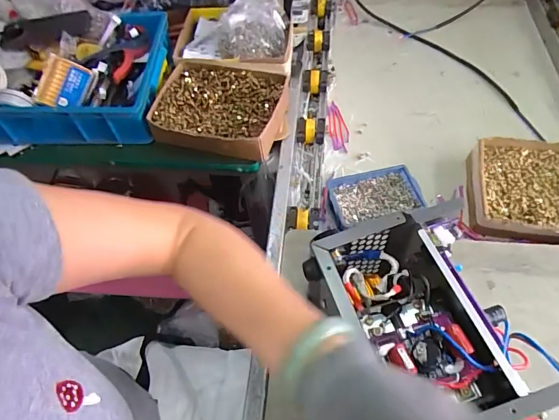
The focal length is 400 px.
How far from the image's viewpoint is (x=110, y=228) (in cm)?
31.5

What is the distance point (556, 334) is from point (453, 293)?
8.54 inches

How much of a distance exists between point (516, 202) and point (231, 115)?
1.652 feet

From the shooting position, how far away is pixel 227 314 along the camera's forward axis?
0.341 meters

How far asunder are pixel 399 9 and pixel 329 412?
1.142 metres

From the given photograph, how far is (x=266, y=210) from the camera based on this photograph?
0.739 m

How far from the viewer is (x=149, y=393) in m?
0.489

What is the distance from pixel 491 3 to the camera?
100.3 centimetres

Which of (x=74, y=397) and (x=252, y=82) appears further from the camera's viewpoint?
(x=252, y=82)

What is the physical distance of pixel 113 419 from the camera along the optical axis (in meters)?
0.268

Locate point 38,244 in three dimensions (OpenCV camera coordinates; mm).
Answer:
(-149, 21, 247)

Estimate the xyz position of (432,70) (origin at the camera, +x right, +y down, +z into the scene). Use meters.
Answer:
(0.339, -0.307, 0.881)

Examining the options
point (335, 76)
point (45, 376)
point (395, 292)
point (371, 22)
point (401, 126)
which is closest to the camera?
point (45, 376)

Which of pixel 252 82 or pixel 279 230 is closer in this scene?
pixel 279 230

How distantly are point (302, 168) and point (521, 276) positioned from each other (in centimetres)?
37.9

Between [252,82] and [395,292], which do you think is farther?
[252,82]

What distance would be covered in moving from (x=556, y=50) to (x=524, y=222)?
50.2cm

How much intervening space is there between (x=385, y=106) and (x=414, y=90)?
2.99 inches

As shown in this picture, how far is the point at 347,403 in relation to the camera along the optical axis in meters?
0.250

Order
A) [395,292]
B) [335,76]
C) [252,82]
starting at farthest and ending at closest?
[335,76]
[252,82]
[395,292]

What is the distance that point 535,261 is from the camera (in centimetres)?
55.0

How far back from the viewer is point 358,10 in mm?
1102

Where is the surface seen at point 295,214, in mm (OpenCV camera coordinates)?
(26, 7, 645)
